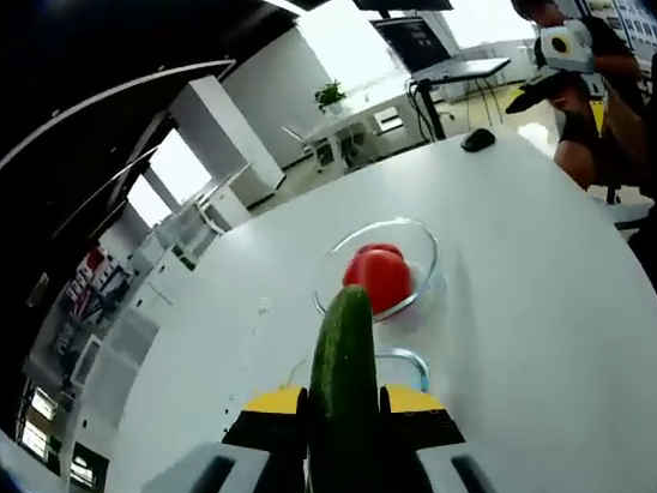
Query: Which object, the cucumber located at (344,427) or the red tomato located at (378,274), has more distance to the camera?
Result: The red tomato.
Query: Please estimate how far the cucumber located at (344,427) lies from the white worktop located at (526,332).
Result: About 22.3 cm apart.
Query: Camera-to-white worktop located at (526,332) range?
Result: Roughly 18.6 cm.
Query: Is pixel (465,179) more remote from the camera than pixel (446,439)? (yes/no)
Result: Yes.
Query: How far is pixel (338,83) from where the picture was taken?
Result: Looks like 237.0 cm.
